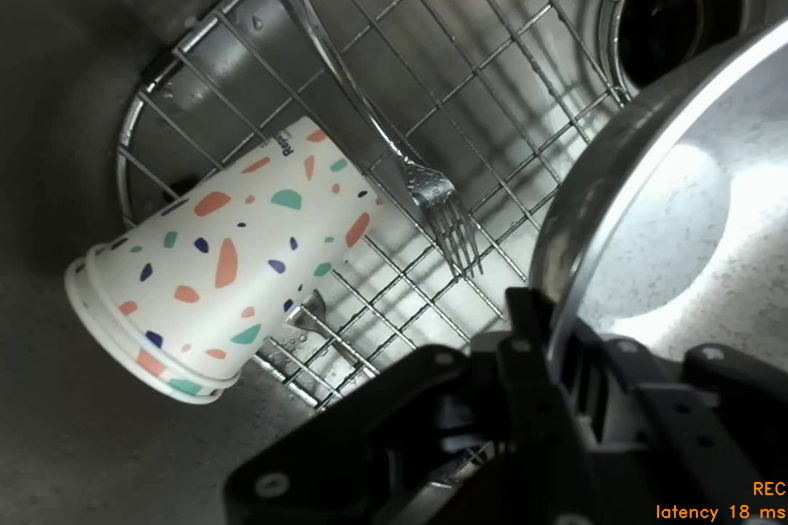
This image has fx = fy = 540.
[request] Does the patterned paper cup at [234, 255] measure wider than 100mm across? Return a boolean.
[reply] false
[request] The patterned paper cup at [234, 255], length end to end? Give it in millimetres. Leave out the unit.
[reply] 120
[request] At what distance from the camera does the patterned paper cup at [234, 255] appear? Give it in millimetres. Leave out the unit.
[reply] 217
